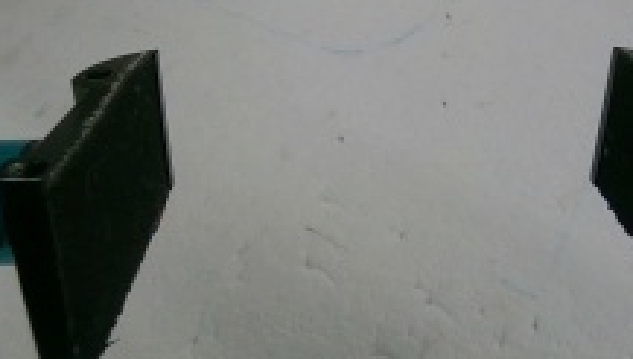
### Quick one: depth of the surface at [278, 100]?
20.7 centimeters

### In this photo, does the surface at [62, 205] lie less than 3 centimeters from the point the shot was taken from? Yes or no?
no

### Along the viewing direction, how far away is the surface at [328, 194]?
18.7 centimeters

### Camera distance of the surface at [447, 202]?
18.5 centimeters

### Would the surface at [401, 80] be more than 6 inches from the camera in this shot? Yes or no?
yes

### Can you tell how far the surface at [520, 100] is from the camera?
20.6 centimeters

